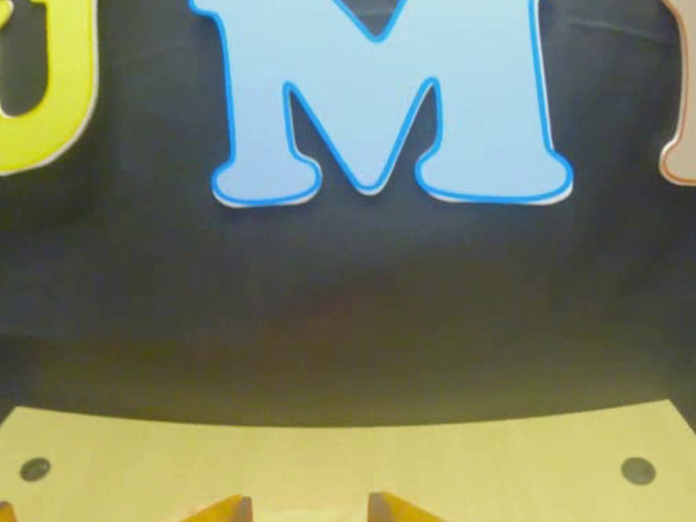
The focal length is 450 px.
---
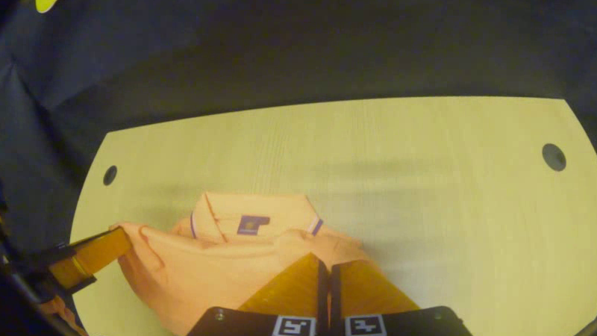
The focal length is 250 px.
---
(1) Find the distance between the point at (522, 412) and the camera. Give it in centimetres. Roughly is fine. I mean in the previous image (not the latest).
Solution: 59 cm.
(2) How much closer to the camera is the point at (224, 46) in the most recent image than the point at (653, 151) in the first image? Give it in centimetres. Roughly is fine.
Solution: 12 cm.
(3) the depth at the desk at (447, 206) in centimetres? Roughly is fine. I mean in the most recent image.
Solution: 25 cm.
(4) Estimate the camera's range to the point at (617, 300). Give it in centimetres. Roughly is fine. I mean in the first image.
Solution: 50 cm.
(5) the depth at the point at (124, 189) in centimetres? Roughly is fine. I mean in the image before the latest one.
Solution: 46 cm.
